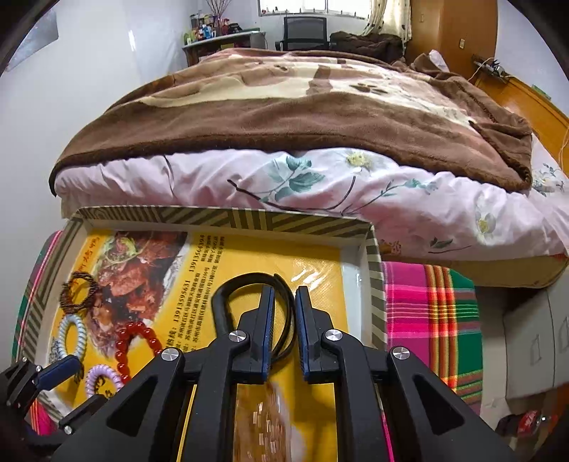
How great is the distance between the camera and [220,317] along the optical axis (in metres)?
0.132

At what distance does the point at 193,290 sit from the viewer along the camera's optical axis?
15.7 cm

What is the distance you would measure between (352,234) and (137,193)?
40.9 cm

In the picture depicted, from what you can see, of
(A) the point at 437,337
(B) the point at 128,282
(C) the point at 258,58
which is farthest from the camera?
(C) the point at 258,58

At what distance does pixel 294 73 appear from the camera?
63.9cm

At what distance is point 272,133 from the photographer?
0.371 m

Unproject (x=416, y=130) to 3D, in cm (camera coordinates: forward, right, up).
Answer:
(42.2, 33.7, 26.9)

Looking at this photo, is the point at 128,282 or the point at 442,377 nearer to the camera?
the point at 442,377

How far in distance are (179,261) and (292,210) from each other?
185mm

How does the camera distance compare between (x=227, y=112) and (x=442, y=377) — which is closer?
(x=442, y=377)

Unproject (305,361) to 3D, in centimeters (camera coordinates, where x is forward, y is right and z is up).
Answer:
(6.9, 0.8, -4.4)

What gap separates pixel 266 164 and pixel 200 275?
0.721 feet

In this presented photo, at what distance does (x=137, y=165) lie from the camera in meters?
0.360

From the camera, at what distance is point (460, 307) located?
0.135 meters

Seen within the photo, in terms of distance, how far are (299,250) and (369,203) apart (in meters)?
0.172

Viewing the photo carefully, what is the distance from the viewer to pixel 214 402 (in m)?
0.046

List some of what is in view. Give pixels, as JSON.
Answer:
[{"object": "black band", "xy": [245, 284]}]

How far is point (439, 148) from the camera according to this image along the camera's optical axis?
37.8 cm
